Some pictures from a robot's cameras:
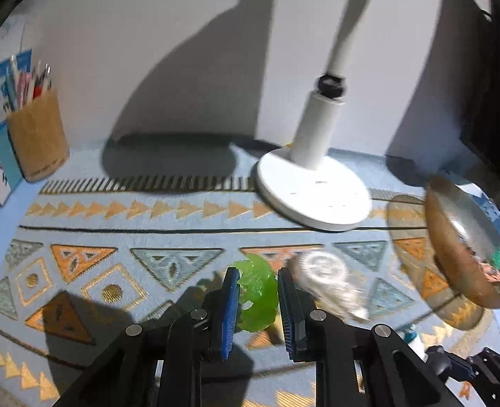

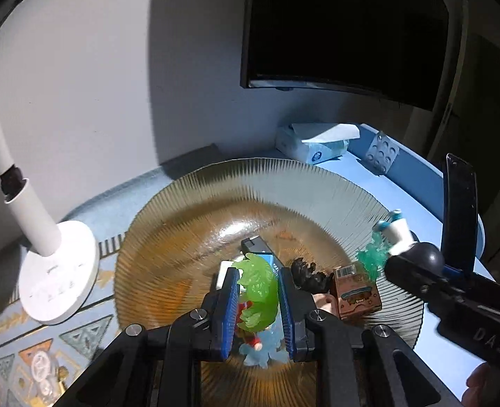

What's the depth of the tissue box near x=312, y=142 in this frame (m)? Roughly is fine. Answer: 0.37 m
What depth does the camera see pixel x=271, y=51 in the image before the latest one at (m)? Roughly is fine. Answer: 0.23 m
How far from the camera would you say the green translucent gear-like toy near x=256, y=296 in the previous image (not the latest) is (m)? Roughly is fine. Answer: 0.11 m
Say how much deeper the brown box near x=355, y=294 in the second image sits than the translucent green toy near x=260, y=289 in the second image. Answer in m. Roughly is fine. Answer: 0.06 m
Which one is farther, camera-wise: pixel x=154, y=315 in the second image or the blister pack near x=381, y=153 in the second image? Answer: The blister pack near x=381, y=153 in the second image
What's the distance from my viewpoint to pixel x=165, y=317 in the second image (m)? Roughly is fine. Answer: 0.16 m
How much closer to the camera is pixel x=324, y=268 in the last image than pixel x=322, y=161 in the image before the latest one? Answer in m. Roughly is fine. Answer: 0.05 m
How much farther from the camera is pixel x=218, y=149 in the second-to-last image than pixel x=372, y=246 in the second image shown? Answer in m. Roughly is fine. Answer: 0.13 m
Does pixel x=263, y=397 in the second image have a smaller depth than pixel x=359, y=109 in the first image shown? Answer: Yep
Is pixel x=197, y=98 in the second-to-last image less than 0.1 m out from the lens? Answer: Nope
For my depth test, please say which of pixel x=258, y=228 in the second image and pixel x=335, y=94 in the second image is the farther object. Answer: Pixel x=335, y=94 in the second image
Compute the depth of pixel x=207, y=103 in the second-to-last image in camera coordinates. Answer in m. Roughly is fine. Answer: 0.28 m
